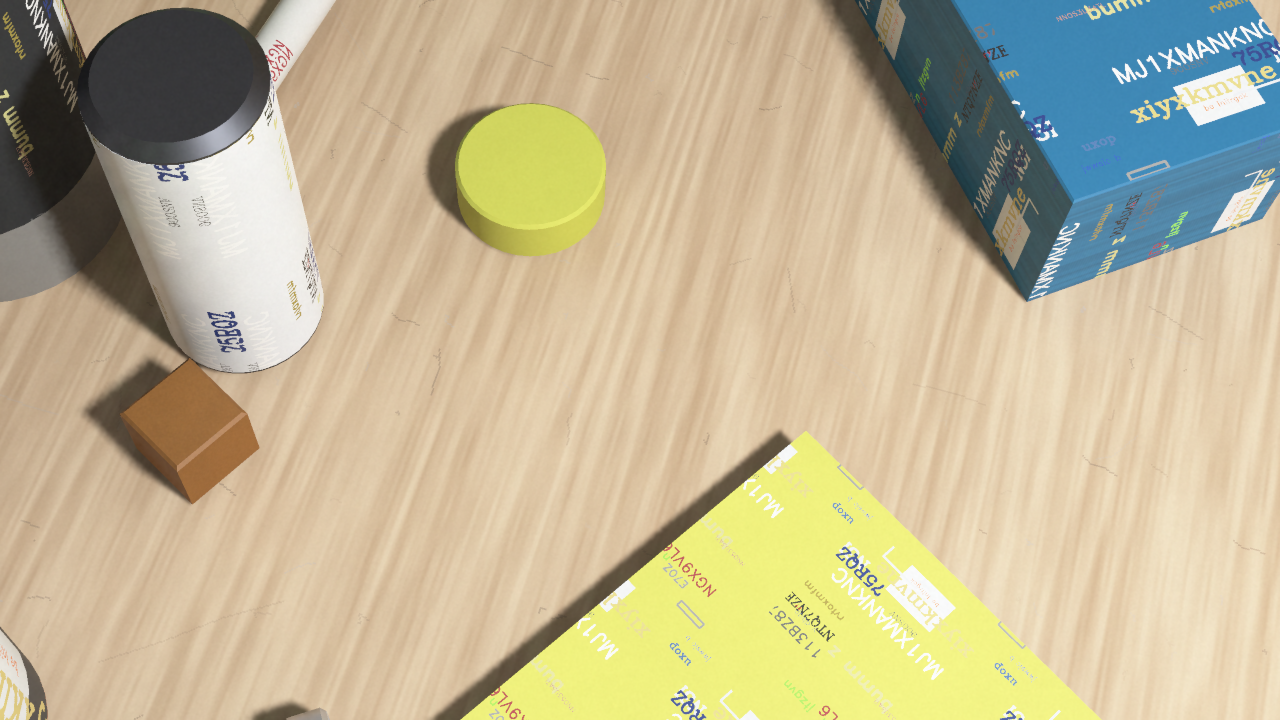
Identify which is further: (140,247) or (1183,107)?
(1183,107)

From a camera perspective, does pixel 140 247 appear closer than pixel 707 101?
Yes

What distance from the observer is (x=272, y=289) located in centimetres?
56.3

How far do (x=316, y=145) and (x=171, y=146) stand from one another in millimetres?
162

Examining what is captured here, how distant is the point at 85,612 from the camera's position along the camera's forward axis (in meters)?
0.564

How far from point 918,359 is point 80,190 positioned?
0.286m

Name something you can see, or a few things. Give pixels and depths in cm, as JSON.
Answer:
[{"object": "block", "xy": [190, 430], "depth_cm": 56.3}, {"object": "cylinder", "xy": [530, 179], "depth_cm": 62.0}]

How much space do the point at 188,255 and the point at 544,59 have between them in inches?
7.36

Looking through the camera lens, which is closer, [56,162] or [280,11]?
[56,162]

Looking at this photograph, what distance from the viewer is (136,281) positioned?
0.619m

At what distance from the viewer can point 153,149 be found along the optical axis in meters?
0.487

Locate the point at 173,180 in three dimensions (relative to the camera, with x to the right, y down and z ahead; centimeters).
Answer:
(-12.8, -4.9, 49.5)

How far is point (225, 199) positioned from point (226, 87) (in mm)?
33

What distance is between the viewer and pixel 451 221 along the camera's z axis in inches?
24.98

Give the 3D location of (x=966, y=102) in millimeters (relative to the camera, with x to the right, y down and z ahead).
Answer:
(113, -89, 621)

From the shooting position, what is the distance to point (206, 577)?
1.872 feet

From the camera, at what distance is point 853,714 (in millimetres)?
544

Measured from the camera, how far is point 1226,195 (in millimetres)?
615
